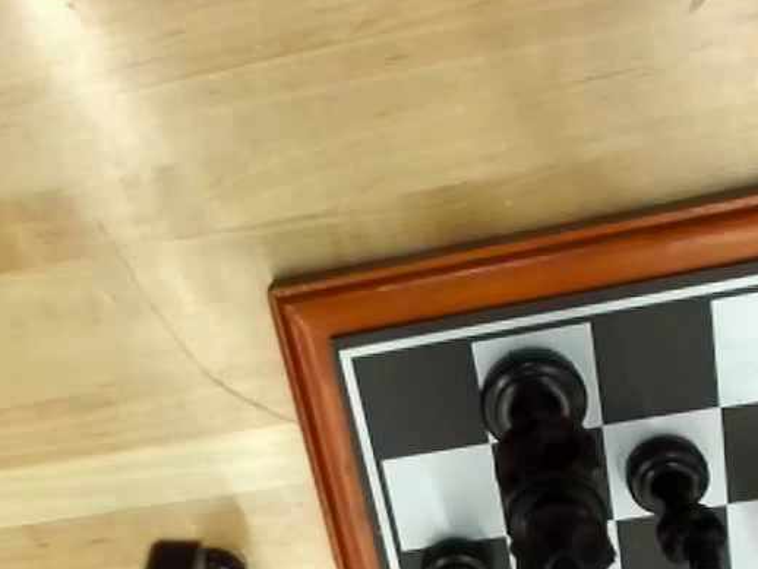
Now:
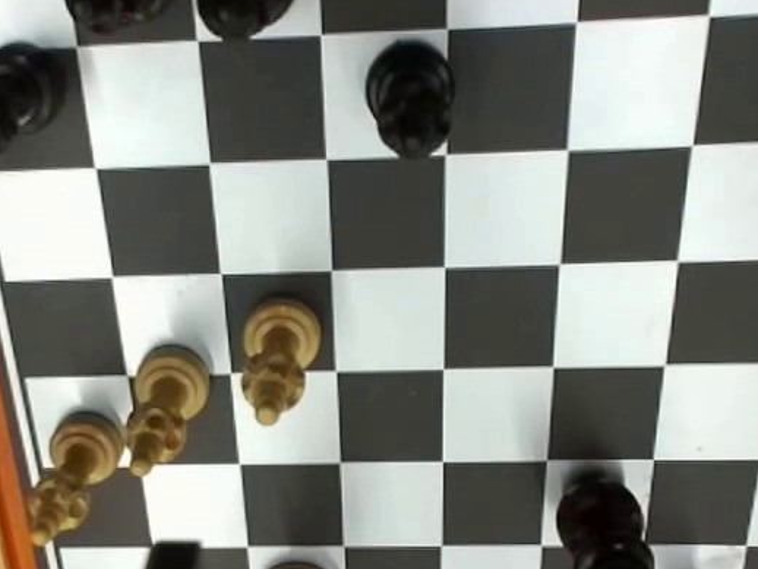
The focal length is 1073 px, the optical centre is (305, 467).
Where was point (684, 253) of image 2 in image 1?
out of view
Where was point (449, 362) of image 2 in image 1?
out of view
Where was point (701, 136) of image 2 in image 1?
out of view
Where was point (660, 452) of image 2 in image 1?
out of view
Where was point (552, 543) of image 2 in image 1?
out of view
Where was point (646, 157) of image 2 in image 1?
out of view
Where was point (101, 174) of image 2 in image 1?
out of view
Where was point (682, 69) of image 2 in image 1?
out of view
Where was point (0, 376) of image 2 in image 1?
out of view
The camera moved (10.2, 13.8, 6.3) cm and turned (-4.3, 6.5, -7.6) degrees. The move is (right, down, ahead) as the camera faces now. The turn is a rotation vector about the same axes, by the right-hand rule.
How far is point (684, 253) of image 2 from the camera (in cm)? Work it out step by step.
Same point in image 1: out of view, so can't triangulate
Estimated depth ≈ 37.0 cm
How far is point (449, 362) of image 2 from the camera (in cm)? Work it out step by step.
Same point in image 1: out of view, so can't triangulate
Estimated depth ≈ 39.7 cm
